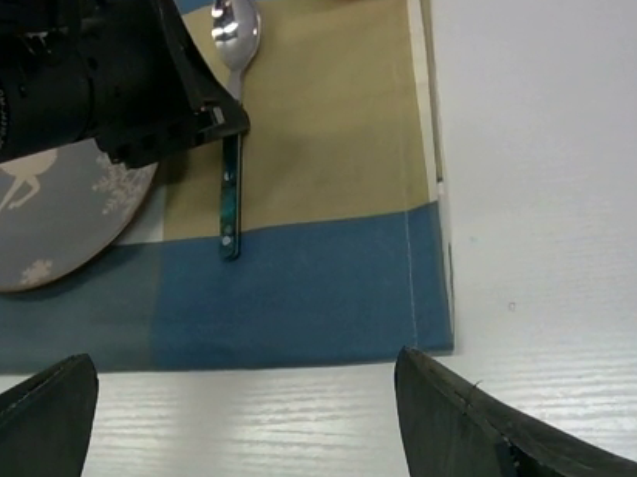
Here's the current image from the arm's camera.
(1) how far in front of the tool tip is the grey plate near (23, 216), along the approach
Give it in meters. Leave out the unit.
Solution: 0.254
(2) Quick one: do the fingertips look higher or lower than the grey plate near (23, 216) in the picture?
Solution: lower
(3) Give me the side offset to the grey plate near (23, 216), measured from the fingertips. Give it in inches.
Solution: 6.9 to the left
